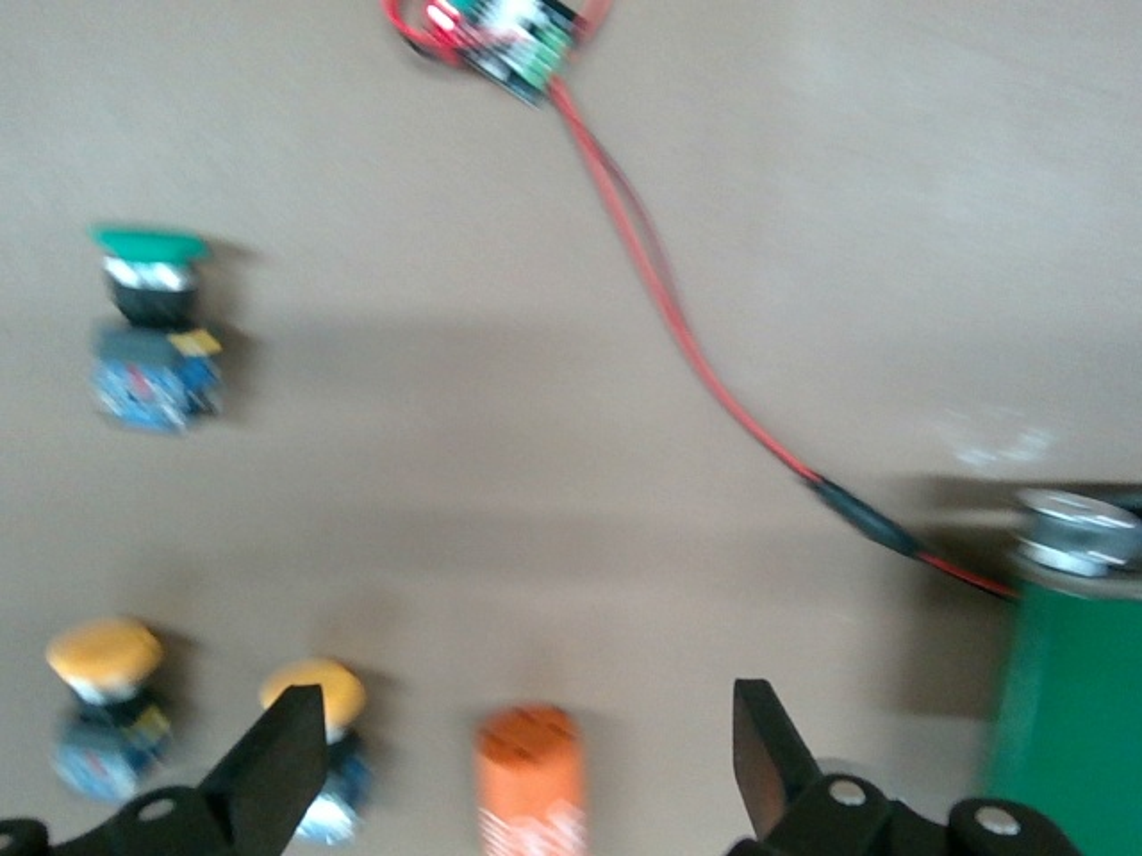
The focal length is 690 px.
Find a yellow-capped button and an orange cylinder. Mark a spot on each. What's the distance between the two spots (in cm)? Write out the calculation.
Yellow-capped button: at (113, 651), depth ≈ 31.6 cm
Orange cylinder: at (529, 749), depth ≈ 30.4 cm
Offset in the image plane ≈ 19.7 cm
Depth offset = 31.6 − 30.4 = 1.2 cm
Total distance = √(offset in the image plane² + depth offset²) = √(19.7² + 1.2²) = 19.7 cm
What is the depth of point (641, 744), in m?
0.335
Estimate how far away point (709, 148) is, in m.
0.266
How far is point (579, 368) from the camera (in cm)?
29.1
